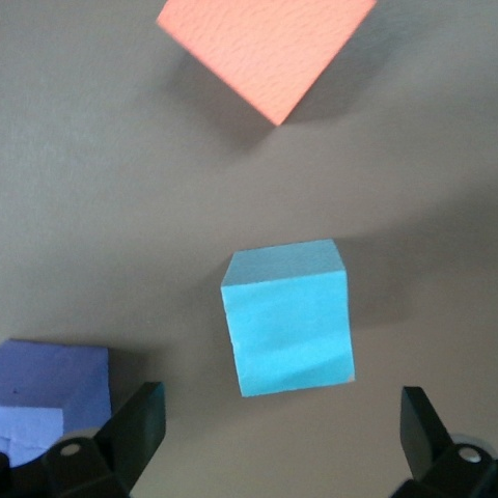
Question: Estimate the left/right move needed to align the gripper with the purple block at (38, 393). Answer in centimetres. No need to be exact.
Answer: left 13 centimetres

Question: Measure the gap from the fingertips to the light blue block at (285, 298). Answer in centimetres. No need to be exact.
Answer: 5 centimetres

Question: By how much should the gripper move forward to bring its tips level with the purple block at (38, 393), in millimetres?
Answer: 40 millimetres

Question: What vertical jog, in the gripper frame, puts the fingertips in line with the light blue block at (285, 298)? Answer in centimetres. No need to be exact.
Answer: up 4 centimetres

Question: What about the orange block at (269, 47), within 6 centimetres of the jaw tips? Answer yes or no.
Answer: no

